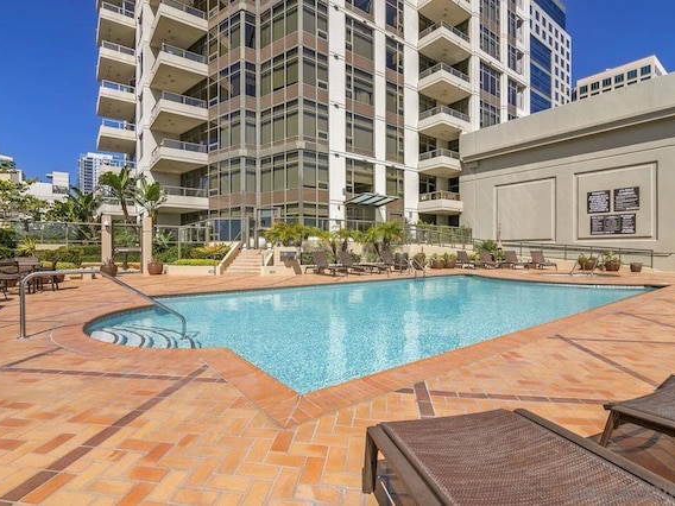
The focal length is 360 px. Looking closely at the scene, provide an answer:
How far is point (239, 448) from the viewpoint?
2527 millimetres

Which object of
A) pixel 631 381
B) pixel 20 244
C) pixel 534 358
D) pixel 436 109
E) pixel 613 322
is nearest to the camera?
pixel 631 381

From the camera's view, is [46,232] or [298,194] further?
[298,194]

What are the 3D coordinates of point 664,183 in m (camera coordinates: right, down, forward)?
(17.78, -3.77, 20.08)

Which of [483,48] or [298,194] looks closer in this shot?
[298,194]

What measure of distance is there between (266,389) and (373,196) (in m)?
21.5

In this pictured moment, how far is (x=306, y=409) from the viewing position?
10.3ft

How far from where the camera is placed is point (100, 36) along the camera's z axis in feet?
103

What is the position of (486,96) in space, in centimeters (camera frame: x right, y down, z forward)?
(1306, -1371, 3211)

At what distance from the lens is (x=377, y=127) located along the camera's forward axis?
87.6ft

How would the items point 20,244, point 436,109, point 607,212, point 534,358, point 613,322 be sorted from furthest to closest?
point 436,109 > point 607,212 > point 20,244 > point 613,322 > point 534,358

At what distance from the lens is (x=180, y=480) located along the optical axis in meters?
2.19

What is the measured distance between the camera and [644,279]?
15083 mm

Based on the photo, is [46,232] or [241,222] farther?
[241,222]

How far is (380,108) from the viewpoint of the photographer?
26858 mm

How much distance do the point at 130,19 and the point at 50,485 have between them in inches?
1506

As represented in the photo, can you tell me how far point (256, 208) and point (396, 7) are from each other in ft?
62.7

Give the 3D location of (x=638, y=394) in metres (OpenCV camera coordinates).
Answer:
(2.86, 1.35, 3.51)

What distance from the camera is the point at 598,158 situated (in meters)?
22.5

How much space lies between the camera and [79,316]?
699cm

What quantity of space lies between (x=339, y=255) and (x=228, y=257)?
19.0ft

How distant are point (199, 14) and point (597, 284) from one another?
98.1 ft

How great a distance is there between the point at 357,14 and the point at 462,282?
67.5ft
